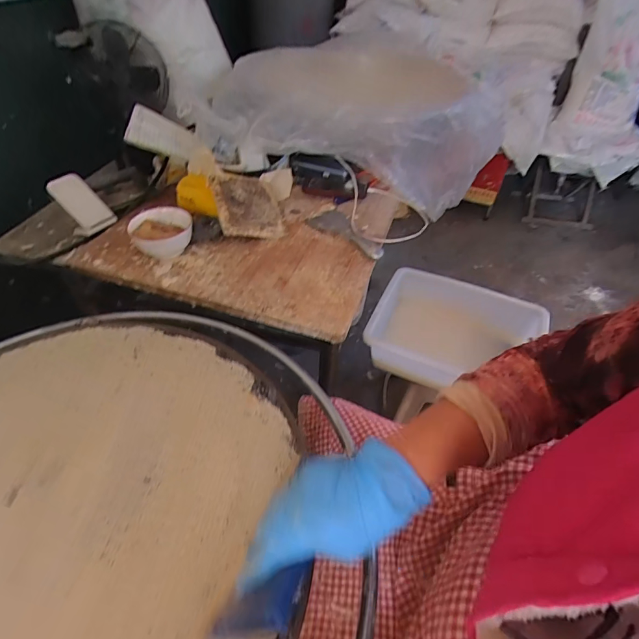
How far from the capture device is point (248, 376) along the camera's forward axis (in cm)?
56.3

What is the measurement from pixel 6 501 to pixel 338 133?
886 millimetres

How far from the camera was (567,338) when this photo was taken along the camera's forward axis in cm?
34.2

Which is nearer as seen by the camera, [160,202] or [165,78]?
[160,202]

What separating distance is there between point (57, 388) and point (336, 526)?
0.449 metres

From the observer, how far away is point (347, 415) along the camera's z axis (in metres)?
0.646

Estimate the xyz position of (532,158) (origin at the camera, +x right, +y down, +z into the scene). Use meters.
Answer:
(0.829, -0.627, 1.532)

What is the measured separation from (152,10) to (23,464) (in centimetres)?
114.4

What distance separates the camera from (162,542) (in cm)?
41.5

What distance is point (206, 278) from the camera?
750mm

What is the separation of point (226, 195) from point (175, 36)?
695 millimetres

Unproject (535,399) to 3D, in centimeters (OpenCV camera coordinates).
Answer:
(18.7, 6.9, 34.1)

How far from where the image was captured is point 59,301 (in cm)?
113.3

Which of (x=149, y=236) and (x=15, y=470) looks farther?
(x=149, y=236)

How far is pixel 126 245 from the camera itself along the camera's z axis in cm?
81.2

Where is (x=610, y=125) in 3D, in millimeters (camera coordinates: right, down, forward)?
(1046, -699, 1417)

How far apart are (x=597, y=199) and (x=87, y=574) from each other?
2376mm

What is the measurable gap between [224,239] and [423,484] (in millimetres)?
666

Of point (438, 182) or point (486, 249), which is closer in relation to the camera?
point (438, 182)

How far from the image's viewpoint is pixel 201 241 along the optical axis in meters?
0.832

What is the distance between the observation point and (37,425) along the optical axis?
0.503 metres

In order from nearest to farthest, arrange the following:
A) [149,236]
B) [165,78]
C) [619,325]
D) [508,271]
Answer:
[619,325] → [149,236] → [165,78] → [508,271]

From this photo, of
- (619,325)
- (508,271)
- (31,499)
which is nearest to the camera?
(619,325)
